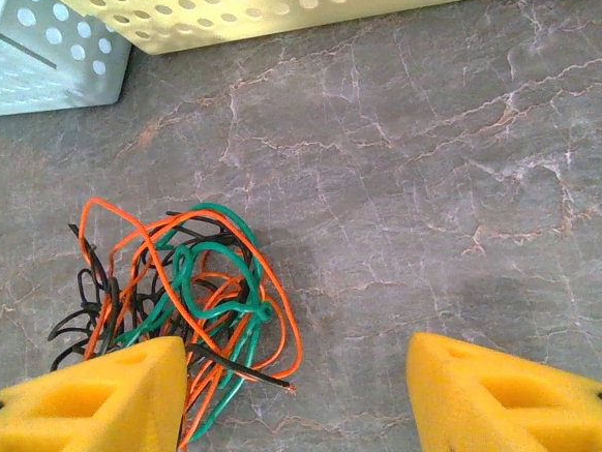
Q1. How close are the fingertips to the pale blue basket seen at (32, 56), distance-wise?
a: 1.396 m
b: 0.739 m
c: 0.207 m
d: 0.391 m
A1. c

